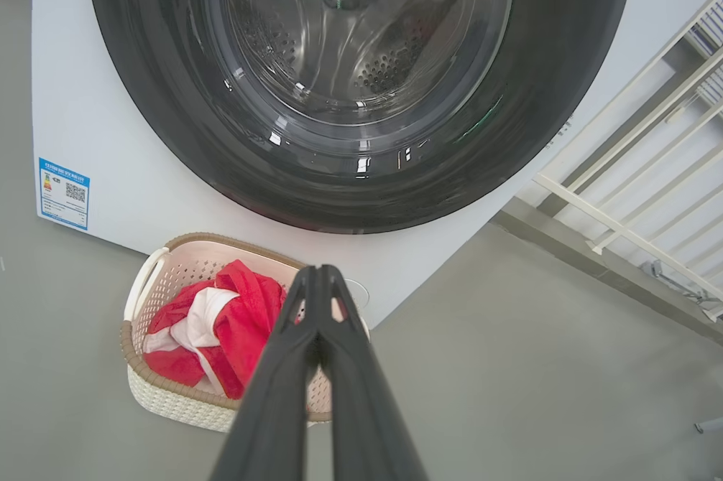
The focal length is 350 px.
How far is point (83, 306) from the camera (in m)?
0.478
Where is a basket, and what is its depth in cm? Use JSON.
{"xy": [164, 401], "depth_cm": 41.3}
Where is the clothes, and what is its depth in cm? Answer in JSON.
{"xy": [243, 316], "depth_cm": 45.3}
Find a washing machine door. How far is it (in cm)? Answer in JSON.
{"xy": [171, 108], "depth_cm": 39.0}
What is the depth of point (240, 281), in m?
0.456
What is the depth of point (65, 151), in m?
0.440
